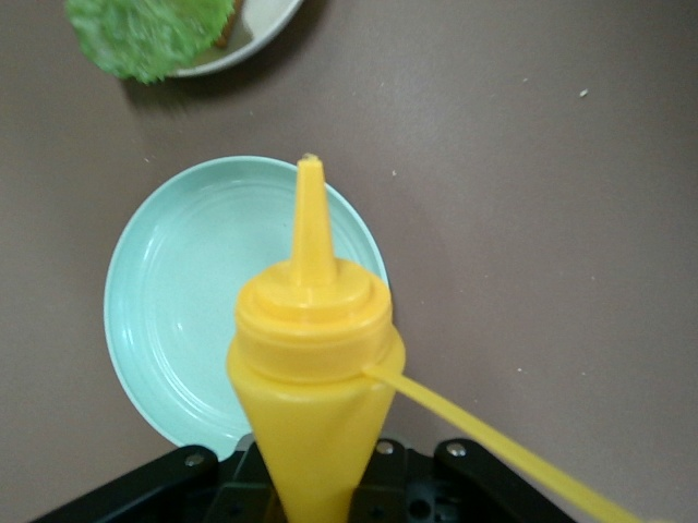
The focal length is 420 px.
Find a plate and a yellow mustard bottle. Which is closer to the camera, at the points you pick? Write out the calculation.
Plate: pixel (216, 223), depth ≈ 29.5 cm
Yellow mustard bottle: pixel (313, 318), depth ≈ 9.0 cm
Depths: 9.0 < 29.5
Answer: yellow mustard bottle
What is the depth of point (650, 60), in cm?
25.5
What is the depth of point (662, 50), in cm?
25.3
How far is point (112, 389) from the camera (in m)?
0.32
